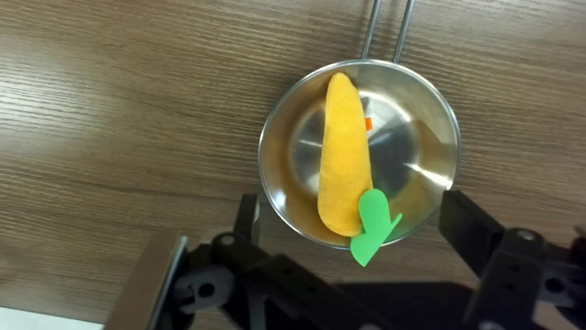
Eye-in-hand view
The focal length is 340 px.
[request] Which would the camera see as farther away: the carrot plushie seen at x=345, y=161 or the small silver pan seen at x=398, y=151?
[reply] The small silver pan sits farther back.
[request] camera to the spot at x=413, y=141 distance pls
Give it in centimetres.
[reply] Approximately 24.8 cm.
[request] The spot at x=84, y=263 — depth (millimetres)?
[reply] It's about 317 mm away.
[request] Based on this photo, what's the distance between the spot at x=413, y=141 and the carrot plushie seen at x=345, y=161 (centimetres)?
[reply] About 6.9 cm.
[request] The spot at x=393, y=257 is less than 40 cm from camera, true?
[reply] yes
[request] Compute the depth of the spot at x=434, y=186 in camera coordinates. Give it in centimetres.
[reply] Depth: 24.3 cm.
